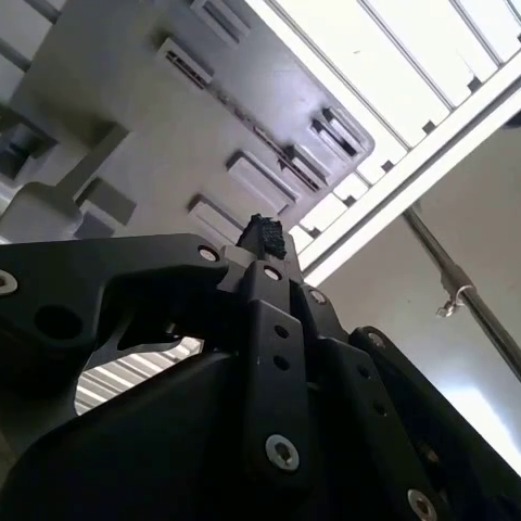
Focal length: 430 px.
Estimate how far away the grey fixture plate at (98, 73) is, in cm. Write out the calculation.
Actual size ≈ 23.0 cm
Edge pixels: (26, 117), (350, 117)
Size in pixels = 350 − 26 = 324 px
Distance from the camera = focal length × actual size / size in pixels = 430 × 23.0 / 324 = 30.5 cm
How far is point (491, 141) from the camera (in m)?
1.13
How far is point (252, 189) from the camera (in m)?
0.33
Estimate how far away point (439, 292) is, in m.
1.40
